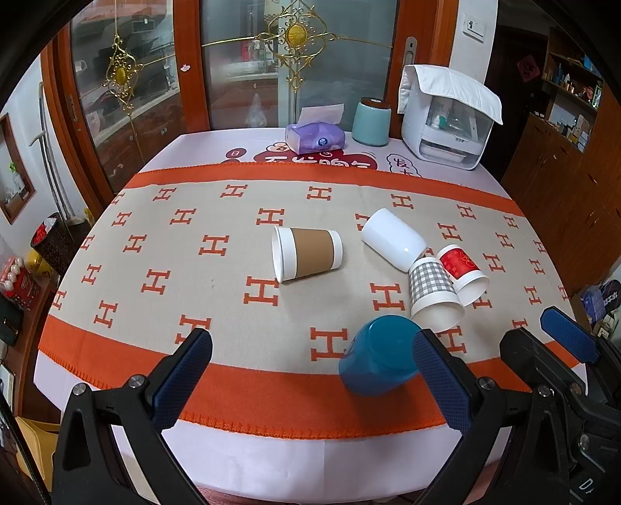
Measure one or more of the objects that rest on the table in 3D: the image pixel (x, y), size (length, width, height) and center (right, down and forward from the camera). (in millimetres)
brown paper cup: [297, 253]; [87, 71, 67]; [-6, 2, 318] mm
white cup: [384, 232]; [90, 49, 56]; [121, -11, 344] mm

